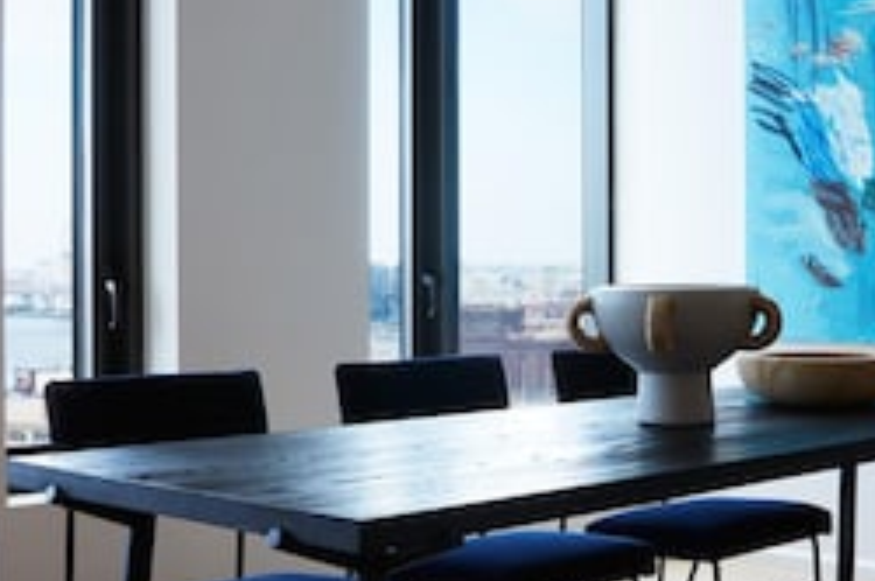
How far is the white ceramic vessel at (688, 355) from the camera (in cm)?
278.5
